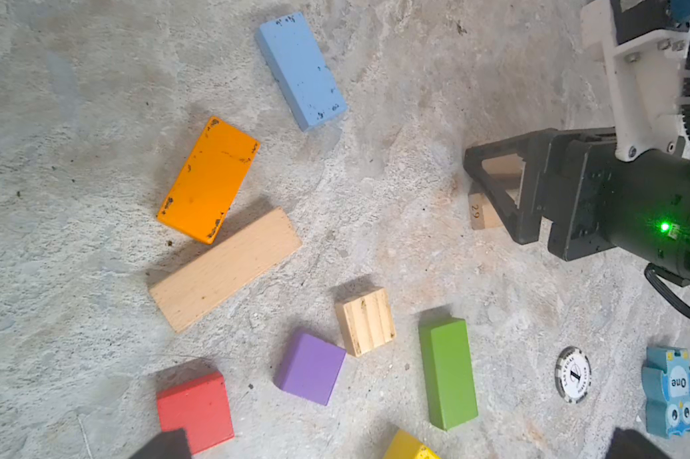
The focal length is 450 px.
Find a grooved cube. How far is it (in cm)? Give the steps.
Pixel: (365, 322)
Edges: (342, 333), (391, 313)
Size in pixels = √((391 - 342)² + (333 - 313)²) = 53 px
Physical size ≈ 3.1 cm
Depth = focal length × physical size / size in pixels = 450 × 3.1 / 53 = 26.3 cm
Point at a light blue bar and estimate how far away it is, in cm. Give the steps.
Pixel: (302, 70)
Edges: (277, 81), (323, 59)
Size in pixels = √((323 - 277)² + (81 - 59)²) = 51 px
Physical size ≈ 3.1 cm
Depth = focal length × physical size / size in pixels = 450 × 3.1 / 51 = 27.4 cm
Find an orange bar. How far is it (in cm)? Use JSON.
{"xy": [208, 179], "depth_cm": 23.3}
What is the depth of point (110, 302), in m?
0.217
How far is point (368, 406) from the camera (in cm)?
27.6
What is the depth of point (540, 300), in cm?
35.7
